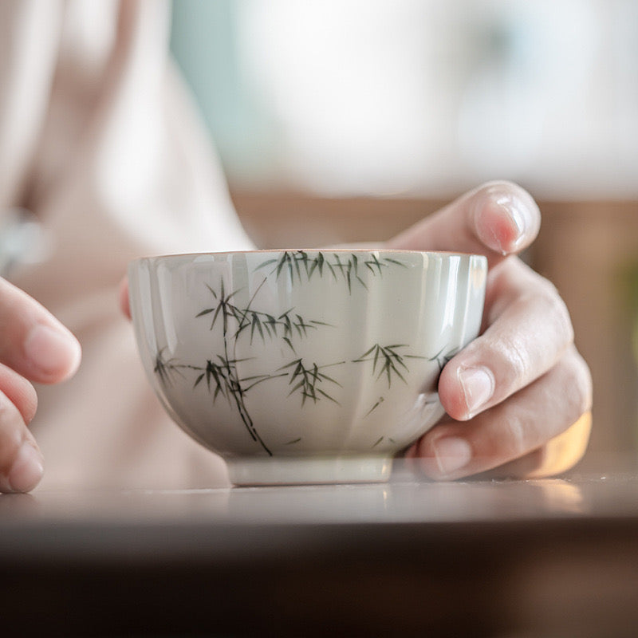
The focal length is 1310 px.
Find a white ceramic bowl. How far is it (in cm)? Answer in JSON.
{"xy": [304, 352], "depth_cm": 31.0}
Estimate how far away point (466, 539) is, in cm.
20.9
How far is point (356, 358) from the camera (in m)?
0.311
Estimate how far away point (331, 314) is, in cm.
30.9
